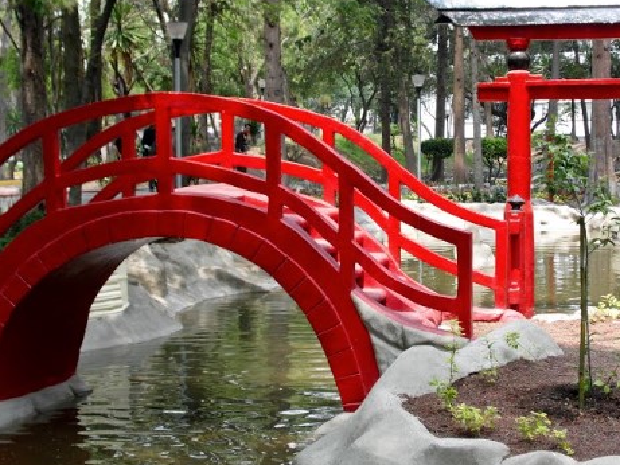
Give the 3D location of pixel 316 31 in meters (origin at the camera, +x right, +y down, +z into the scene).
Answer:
(0.28, -8.49, 47.93)

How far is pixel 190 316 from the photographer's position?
16722 mm

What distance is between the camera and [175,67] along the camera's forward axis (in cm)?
1892

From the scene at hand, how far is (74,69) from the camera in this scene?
18747mm

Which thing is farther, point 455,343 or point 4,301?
point 4,301

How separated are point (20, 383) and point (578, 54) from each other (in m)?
48.8

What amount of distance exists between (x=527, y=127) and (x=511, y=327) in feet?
12.7

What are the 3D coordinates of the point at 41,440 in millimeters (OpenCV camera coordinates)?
(-2302, 1780, 9967)

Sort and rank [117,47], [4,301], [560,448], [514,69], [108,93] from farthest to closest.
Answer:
[108,93] → [117,47] → [514,69] → [4,301] → [560,448]

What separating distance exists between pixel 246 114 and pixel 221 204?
791 mm

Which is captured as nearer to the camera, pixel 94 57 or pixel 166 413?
pixel 166 413

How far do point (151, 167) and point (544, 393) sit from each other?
146 inches

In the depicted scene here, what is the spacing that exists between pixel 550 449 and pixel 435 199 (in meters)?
4.74

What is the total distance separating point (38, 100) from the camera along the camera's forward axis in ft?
58.7

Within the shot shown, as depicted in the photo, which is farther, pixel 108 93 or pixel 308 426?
pixel 108 93

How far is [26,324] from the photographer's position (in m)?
10.6

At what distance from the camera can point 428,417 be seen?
711 centimetres

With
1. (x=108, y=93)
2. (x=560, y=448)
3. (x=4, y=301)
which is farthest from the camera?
(x=108, y=93)

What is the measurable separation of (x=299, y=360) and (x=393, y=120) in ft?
175

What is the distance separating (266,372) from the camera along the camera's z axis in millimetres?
12521

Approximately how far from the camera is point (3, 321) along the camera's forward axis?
1004 cm

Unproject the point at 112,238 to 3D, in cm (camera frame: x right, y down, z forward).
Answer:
(-163, 5, 954)

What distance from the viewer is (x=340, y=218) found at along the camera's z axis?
8.59m
